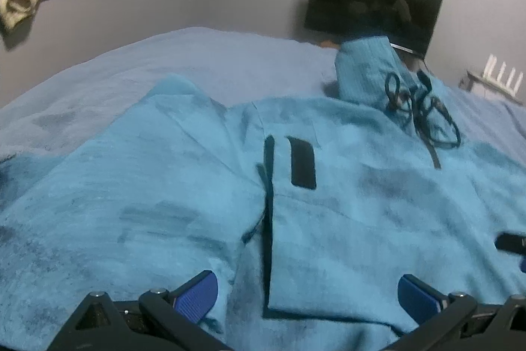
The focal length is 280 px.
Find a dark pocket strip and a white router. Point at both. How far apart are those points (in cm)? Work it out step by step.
Dark pocket strip: pixel (302, 163), depth ~ 29.7 cm
White router: pixel (501, 84), depth ~ 159.0 cm
Difference across the image ~ 179.0 cm
Depth difference = 159.0 - 29.7 = 129.3 cm
Total distance = sqrt(difference across the image**2 + depth difference**2) = sqrt(179.0**2 + 129.3**2) = 220.8 cm
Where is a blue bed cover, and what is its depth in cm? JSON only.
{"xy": [232, 56], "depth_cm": 62.3}
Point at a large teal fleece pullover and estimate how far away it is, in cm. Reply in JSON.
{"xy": [374, 203], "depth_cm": 29.7}
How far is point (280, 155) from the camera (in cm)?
29.4
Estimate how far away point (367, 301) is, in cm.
22.4
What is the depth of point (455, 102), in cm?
71.1
